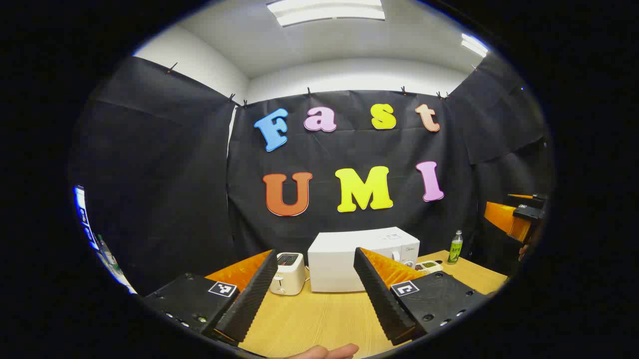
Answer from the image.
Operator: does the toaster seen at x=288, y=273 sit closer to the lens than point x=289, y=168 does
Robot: Yes
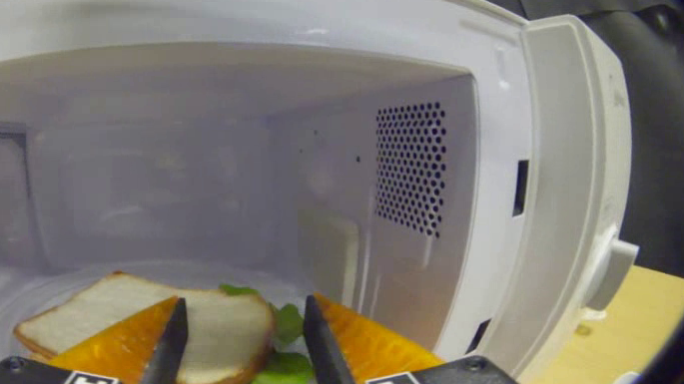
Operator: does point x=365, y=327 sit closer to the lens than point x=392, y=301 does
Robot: Yes
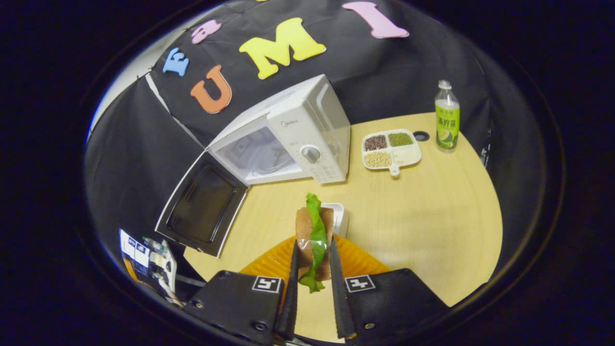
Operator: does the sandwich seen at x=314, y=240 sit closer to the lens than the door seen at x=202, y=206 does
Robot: Yes
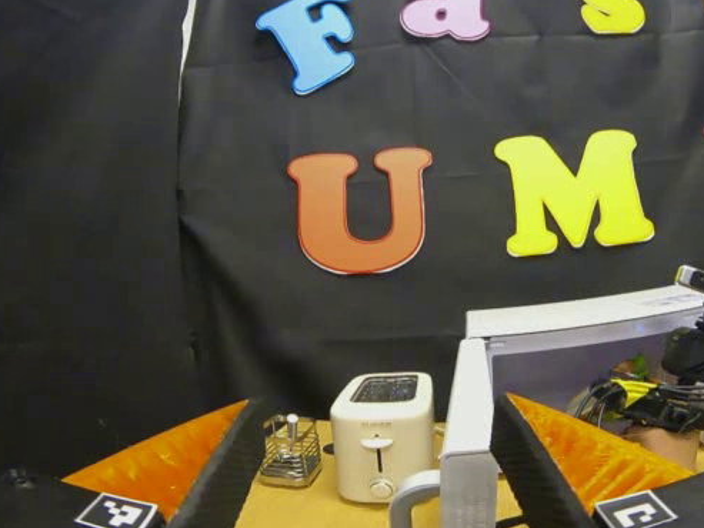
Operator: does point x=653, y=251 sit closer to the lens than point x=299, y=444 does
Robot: No
